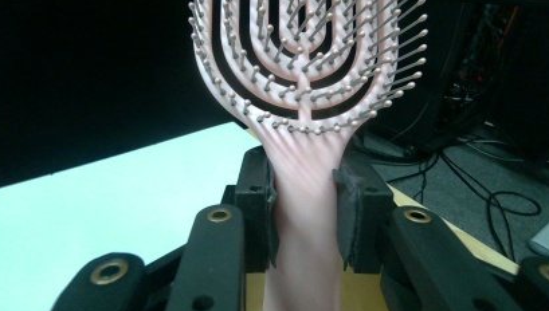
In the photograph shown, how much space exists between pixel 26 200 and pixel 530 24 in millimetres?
1836

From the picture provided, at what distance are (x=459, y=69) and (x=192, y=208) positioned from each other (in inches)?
65.02

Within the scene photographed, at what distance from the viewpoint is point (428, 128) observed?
4.398 feet

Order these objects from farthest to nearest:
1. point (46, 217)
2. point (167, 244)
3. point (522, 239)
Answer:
point (522, 239)
point (46, 217)
point (167, 244)

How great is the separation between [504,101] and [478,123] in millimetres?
235

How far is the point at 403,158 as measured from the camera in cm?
148.8

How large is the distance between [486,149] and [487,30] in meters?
0.607

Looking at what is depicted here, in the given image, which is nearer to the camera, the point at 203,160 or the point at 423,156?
the point at 203,160

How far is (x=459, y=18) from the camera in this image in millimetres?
1099

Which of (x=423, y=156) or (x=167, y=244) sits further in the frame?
(x=423, y=156)

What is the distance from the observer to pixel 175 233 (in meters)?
0.275

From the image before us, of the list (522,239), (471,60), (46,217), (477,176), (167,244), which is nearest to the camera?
(167,244)

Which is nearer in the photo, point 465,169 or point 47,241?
point 47,241

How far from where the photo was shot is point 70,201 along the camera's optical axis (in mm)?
309

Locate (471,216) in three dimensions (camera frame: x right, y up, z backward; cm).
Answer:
(79.2, -24.5, -117.1)

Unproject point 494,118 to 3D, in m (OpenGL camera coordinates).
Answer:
(1.195, 0.201, -1.582)

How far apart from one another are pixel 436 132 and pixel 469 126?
0.313 m

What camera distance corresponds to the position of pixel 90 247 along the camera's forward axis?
260 millimetres

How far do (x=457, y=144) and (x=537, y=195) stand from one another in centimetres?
44.0

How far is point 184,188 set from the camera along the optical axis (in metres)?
0.330

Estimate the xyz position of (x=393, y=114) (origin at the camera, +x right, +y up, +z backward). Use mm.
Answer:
(587, 201, -1437)

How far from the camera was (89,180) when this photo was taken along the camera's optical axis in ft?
1.120

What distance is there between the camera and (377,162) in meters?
1.474
